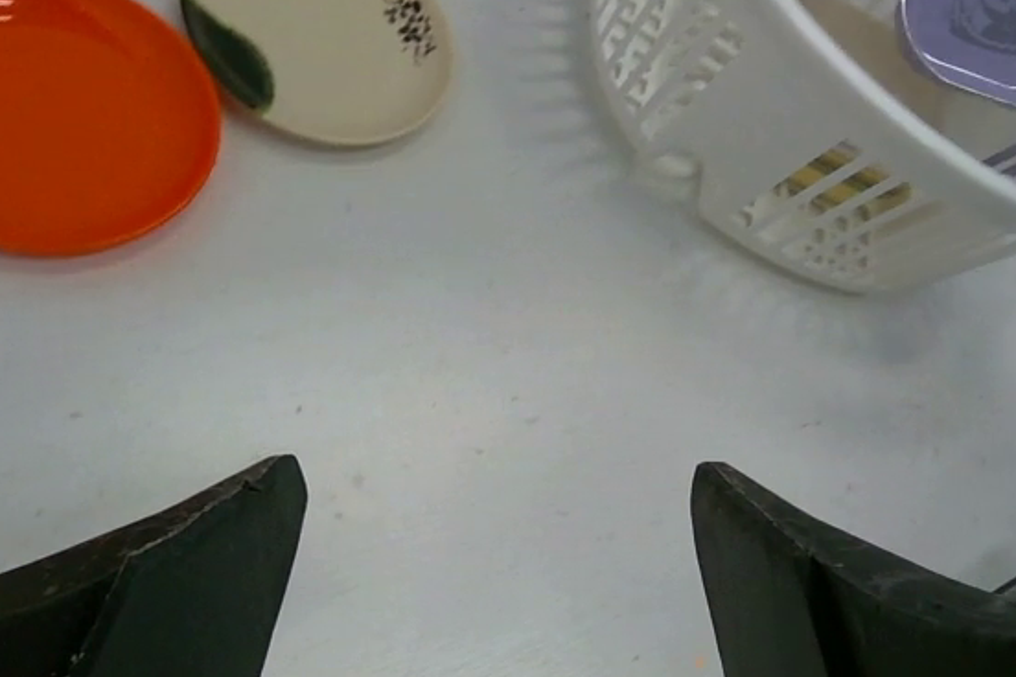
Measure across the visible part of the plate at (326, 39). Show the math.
Physical span ≈ 14.3 cm
Opposite edges: (197, 45), (451, 45)
Span in pixels = 451 - 197 = 254 px
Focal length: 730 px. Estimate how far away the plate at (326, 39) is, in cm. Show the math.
Distance = focal length * physical span / span in pixels = 730 * 14.3 / 254 = 41.1 cm
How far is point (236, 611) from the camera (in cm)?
11.7
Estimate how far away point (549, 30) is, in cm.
49.1
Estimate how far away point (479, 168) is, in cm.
43.5
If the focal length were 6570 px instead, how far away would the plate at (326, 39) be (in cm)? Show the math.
Distance = focal length * physical span / span in pixels = 6570 * 14.3 / 254 = 369.9 cm
